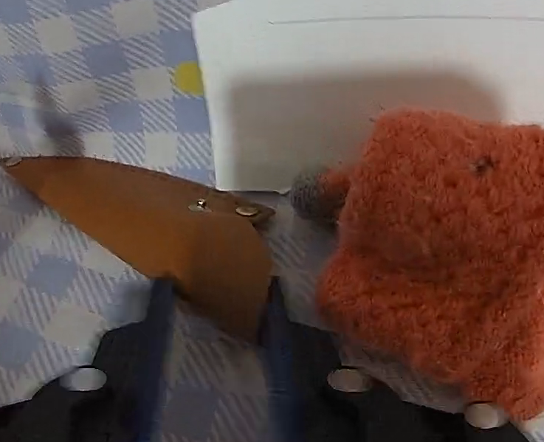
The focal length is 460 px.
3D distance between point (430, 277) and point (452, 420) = 36mm
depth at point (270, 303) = 109mm
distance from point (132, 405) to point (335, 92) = 112mm
